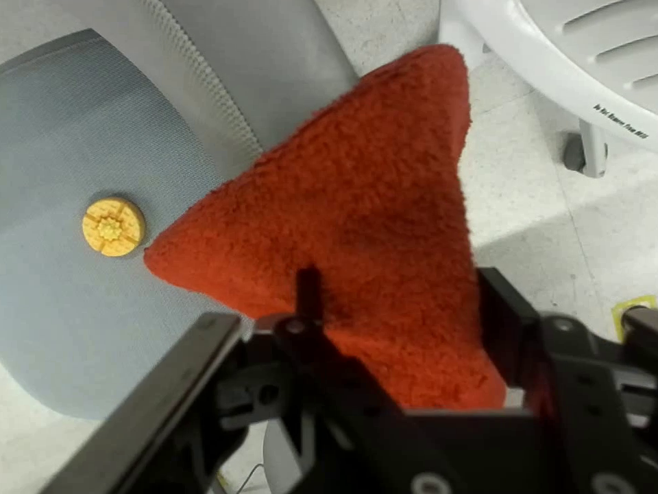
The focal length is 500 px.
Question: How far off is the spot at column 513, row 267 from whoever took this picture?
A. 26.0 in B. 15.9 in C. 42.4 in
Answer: C

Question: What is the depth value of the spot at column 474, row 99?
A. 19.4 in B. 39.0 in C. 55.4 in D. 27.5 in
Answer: B

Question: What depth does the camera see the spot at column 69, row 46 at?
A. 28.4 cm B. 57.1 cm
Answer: B

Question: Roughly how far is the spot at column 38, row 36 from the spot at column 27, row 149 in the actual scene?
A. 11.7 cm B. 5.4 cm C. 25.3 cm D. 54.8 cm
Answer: D

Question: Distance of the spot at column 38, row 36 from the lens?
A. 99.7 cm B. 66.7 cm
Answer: A

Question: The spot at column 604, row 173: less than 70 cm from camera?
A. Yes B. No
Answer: B

